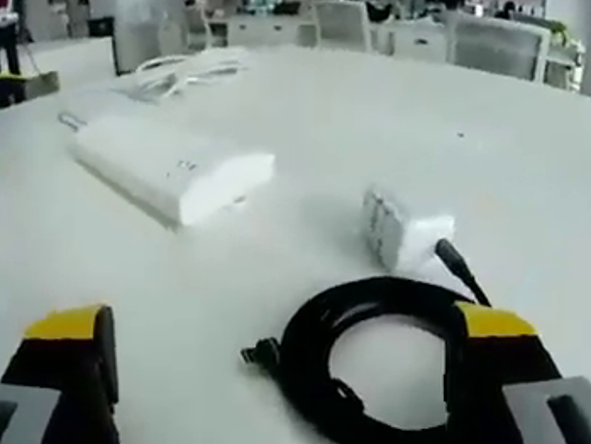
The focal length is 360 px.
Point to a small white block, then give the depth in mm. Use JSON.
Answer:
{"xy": [398, 229], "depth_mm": 175}

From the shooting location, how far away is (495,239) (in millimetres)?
233

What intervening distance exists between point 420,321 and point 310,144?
25.1 cm

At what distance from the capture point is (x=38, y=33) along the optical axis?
3576 millimetres

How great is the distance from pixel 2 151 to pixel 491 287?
0.53 metres

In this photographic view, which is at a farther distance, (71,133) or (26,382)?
(71,133)

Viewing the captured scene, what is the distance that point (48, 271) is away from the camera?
0.614 feet

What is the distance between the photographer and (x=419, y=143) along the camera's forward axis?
1.280 ft

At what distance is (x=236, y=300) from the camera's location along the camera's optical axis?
7.41 inches

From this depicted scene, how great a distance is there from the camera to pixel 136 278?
19.5cm

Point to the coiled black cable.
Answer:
(371,370)

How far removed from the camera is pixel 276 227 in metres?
0.25

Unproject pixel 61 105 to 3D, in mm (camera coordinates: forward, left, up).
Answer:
(507, 414, 187)

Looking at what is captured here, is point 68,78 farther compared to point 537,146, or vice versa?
point 68,78

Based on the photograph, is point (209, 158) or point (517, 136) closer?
point (209, 158)

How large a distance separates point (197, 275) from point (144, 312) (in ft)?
0.13

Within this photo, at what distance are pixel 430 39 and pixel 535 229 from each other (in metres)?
2.12

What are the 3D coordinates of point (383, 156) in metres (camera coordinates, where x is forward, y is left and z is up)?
(0.355, -0.091, 0.065)

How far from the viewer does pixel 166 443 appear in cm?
11.6
